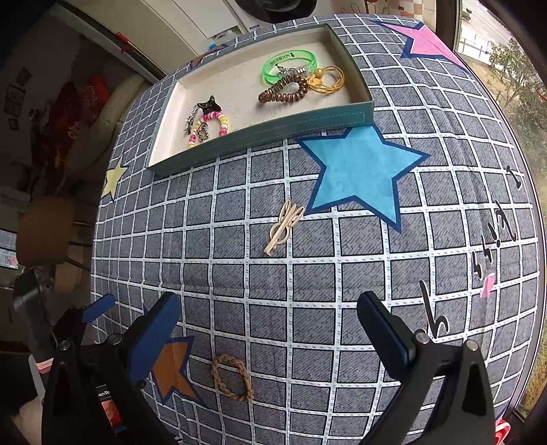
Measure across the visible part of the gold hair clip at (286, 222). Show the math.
True span: about 5.3 cm
Endpoints: (269, 256), (296, 204)
Span in pixels = sqrt((296 - 269)^2 + (256 - 204)^2) = 59 px
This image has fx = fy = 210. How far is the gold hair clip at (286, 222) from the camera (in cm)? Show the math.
Distance from the camera = focal length * true span / span in pixels = 210 * 5.3 / 59 = 18.9 cm
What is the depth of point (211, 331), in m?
0.203
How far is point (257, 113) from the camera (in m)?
0.229
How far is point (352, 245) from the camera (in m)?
0.168
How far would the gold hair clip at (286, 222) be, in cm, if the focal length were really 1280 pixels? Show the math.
Distance from the camera = focal length * true span / span in pixels = 1280 * 5.3 / 59 = 115.0 cm
